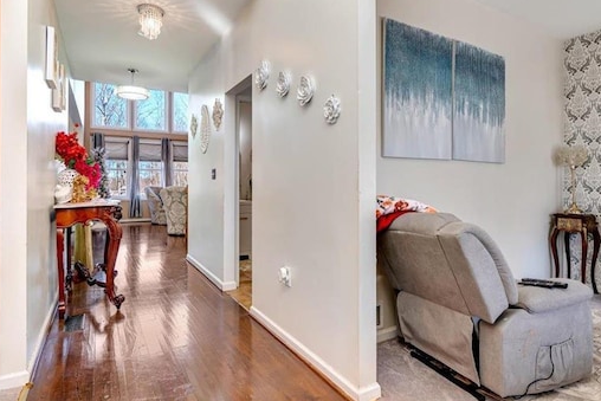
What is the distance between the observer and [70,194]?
3.07 meters

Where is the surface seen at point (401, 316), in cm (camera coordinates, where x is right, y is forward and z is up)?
(68, 237, -77)

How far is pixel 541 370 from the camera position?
1.83 meters

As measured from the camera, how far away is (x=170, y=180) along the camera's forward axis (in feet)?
33.5

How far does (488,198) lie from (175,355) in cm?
279

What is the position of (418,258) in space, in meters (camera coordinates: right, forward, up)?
(0.66, 1.98, -0.32)

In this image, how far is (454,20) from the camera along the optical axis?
2.83 metres

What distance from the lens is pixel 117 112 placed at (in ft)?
31.9

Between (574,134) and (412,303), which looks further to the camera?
(574,134)

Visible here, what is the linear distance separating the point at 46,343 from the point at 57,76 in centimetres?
197

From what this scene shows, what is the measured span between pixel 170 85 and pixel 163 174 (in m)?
5.10

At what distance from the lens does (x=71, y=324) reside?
2.81 meters

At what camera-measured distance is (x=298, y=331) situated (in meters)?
2.30

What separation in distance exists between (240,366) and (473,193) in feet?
7.51

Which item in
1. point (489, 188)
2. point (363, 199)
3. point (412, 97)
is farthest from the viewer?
point (489, 188)

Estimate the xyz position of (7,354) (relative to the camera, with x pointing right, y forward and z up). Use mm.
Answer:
(-1537, 1897, -802)

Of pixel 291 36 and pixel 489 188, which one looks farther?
pixel 489 188

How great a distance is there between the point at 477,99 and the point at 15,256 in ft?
11.2

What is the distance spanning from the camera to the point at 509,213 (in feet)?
10.8

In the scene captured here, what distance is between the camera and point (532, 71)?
347 cm

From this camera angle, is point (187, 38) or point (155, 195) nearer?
point (187, 38)

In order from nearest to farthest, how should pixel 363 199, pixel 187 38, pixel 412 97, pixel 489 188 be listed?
pixel 363 199 → pixel 412 97 → pixel 489 188 → pixel 187 38

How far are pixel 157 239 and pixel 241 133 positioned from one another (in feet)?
10.3
